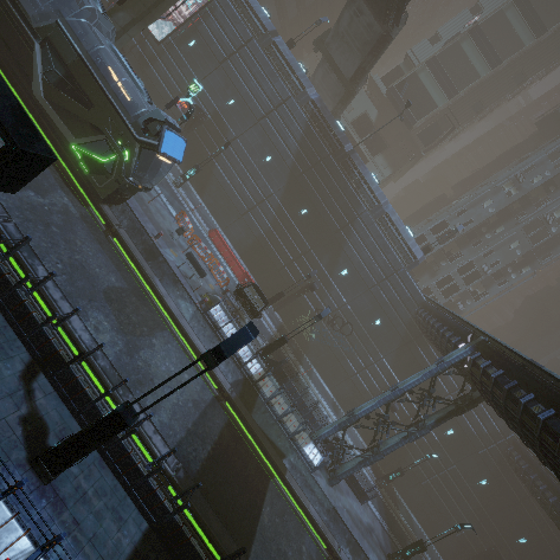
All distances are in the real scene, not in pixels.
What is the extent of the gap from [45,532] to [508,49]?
59.7m

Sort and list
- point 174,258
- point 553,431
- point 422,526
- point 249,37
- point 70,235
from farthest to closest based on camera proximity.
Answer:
1. point 422,526
2. point 249,37
3. point 174,258
4. point 70,235
5. point 553,431

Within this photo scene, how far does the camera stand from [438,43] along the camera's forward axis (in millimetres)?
48596

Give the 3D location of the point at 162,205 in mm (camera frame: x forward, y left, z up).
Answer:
(25558, 7768, 4968)

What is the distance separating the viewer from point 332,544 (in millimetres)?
19139

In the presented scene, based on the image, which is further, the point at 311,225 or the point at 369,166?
the point at 369,166

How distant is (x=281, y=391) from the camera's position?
20895mm

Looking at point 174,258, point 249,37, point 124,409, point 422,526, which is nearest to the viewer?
point 124,409

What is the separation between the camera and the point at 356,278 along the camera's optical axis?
112ft

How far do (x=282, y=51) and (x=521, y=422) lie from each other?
109ft

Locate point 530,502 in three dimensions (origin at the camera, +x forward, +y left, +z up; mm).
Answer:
(33701, -22958, -20337)

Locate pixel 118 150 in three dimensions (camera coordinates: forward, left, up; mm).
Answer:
(17661, 7346, 5910)

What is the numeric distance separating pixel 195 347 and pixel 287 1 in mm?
52633

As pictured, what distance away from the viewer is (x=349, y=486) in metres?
25.0

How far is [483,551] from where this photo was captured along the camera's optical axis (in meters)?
34.8

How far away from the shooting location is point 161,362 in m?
17.0

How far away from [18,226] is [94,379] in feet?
21.2

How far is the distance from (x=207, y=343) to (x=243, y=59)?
26.1 metres

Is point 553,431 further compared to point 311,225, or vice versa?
point 311,225

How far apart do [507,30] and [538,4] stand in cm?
432

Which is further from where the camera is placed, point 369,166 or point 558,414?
point 369,166

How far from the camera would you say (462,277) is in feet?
151

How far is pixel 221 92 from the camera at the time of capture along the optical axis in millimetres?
34228
